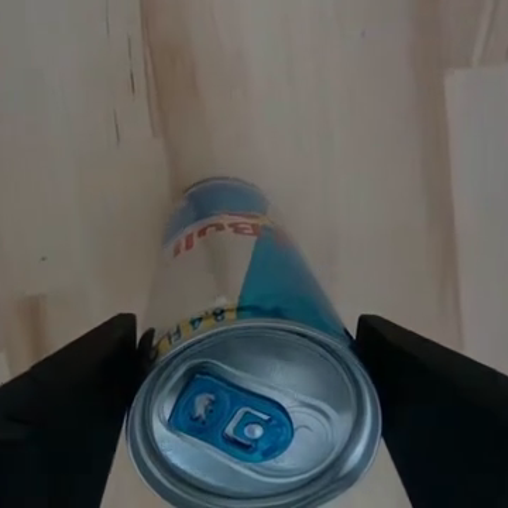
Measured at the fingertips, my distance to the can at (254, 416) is 2.3 cm.
